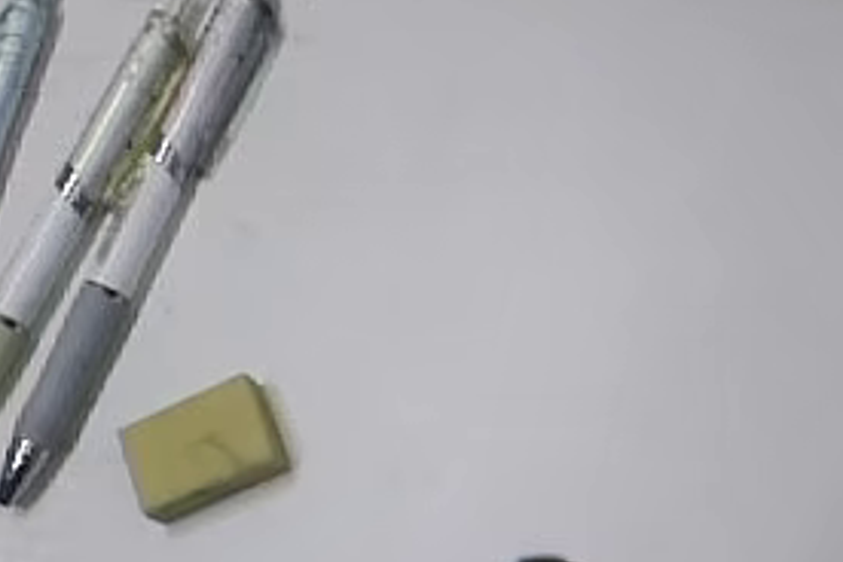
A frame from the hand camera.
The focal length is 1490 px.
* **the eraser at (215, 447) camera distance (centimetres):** 31
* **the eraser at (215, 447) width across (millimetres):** 21
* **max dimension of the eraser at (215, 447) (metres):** 0.03
